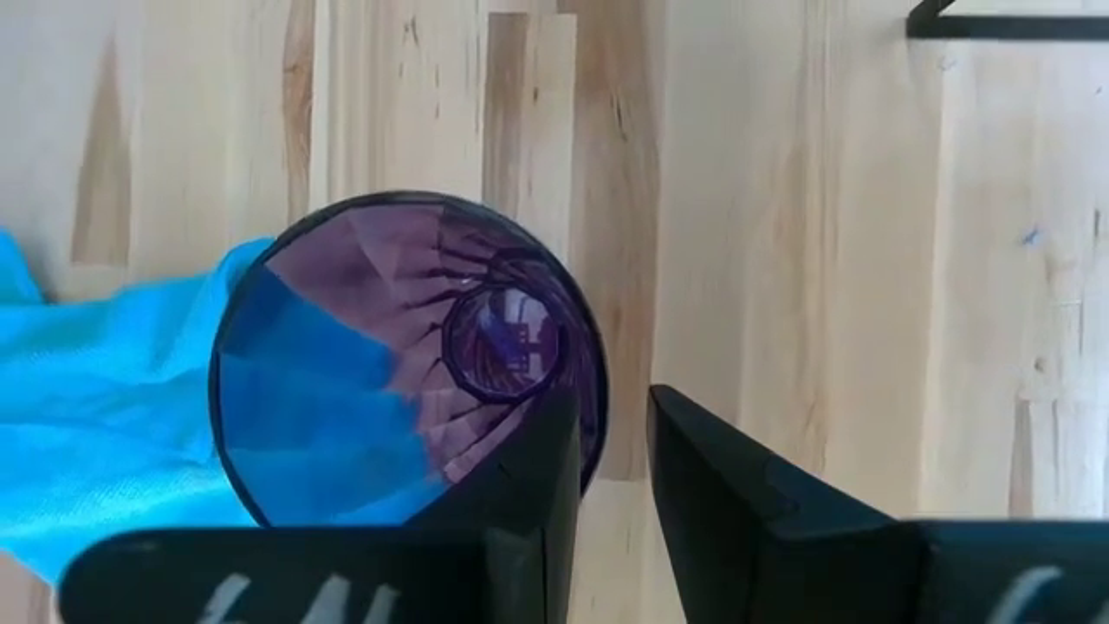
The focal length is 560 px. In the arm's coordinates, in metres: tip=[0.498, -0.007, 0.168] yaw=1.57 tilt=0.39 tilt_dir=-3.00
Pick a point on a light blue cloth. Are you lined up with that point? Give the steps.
Light blue cloth: at (110, 461)
Where the gripper would land: (607, 358)
Offset right in the image ≈ -0.231 m
Offset up in the image ≈ -0.047 m
Image right, in the arm's axes = (cos(yaw), sin(yaw)) = (cos(1.57), sin(1.57)) = (0.001, 1.000)
Image up, in the arm's axes = (-sin(yaw), cos(yaw)) = (-1.000, 0.001)
Move = offset right × image right + offset up × image up = -0.231 × (0.001, 1.000) + (-0.047) × (-1.000, 0.001) = (0.047, -0.231) m
New position = tip + move = (0.498, -0.007) + (0.047, -0.231) = (0.545, -0.238) m
Distance to move = √(0.047² + (-0.231)²) = 0.236 m
Lined up (within 0.02 m)? 0.236 ≥ 0.02, so no
